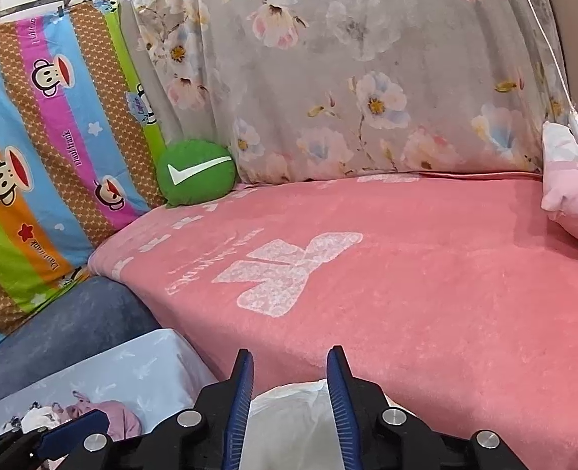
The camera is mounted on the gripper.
Input: Please determine how far apart the spot at 351,158 and the spot at 476,460 are. Answer in m.
Output: About 0.998 m.
Input: what depth is the spot at 310,355 at
Answer in m.
Output: About 0.375 m.
Input: which of the spot at 476,460 and the spot at 142,255 does the camera see from farther away
Output: The spot at 142,255.
Input: Figure out whether the spot at 488,259 or the spot at 351,158 is nearer the camera.
Output: The spot at 488,259.
Input: Could you estimate how far the spot at 430,372 is from the camera in m?
Output: About 0.288 m.
